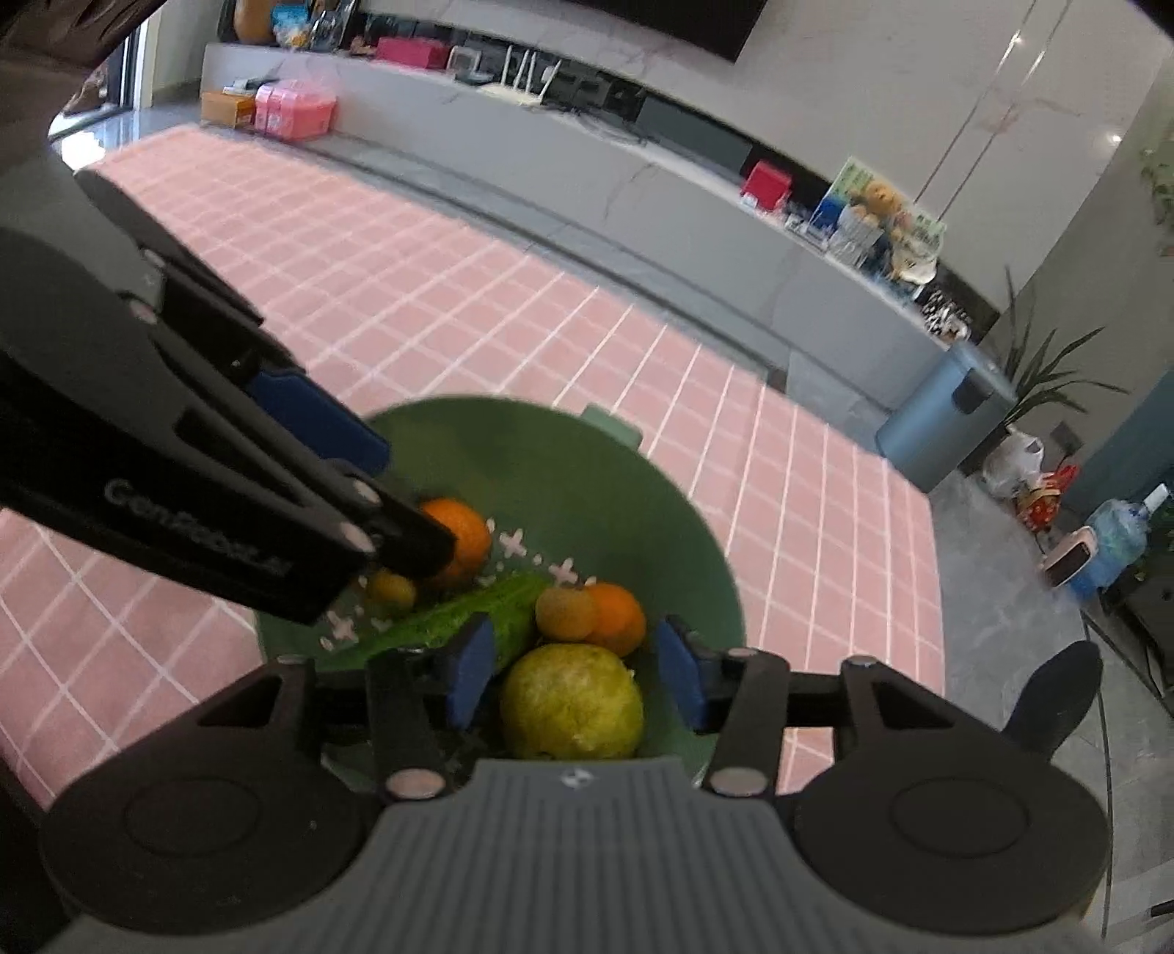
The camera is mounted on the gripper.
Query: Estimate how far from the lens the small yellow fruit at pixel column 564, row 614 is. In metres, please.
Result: approximately 0.222 m
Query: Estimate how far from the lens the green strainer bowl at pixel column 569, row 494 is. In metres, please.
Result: approximately 0.279 m
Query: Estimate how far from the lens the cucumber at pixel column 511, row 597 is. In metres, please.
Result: approximately 0.231 m
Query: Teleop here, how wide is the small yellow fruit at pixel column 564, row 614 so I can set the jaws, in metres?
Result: approximately 0.026 m
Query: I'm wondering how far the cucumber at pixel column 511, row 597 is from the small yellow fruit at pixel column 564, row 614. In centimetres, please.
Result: approximately 2.5 cm
